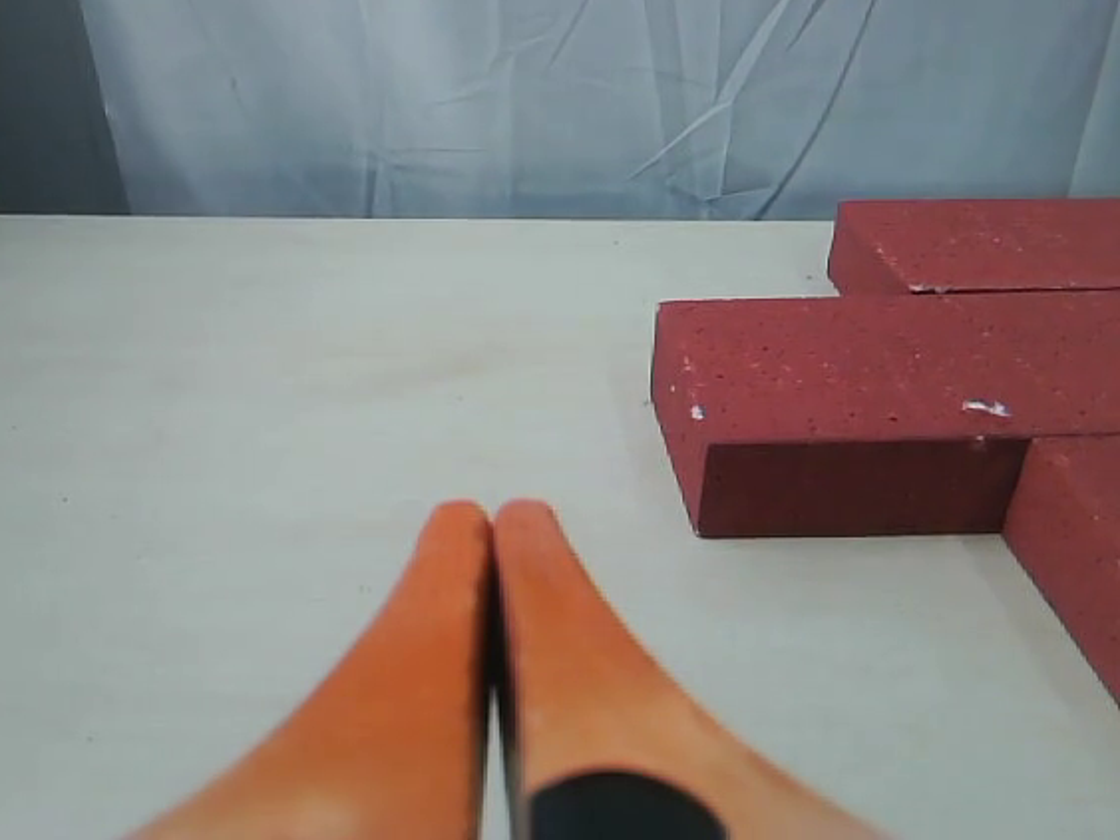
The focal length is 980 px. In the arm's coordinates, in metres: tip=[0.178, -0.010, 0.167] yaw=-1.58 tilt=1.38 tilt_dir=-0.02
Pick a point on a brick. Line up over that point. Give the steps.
Brick: at (862, 403)
Where the gripper would land: below the image
Error right in the image ≈ 0.161 m
Error up in the image ≈ 0.241 m
Image right, in the arm's axes = (cos(yaw), sin(yaw)) = (cos(-1.58), sin(-1.58)) = (-0.009, -1.000)
Image up, in the arm's axes = (-sin(yaw), cos(yaw)) = (1.000, -0.009)
Move = error right × image right + error up × image up = 0.161 × (-0.009, -1.000) + 0.241 × (1.000, -0.009) = (0.240, -0.163) m
Target = tip + move = (0.178, -0.010) + (0.240, -0.163) = (0.418, -0.173) m
Distance to move = √(0.240² + (-0.163)²) = 0.290 m
Lined up already (within 0.02 m)? 0.290 ≥ 0.02, so no
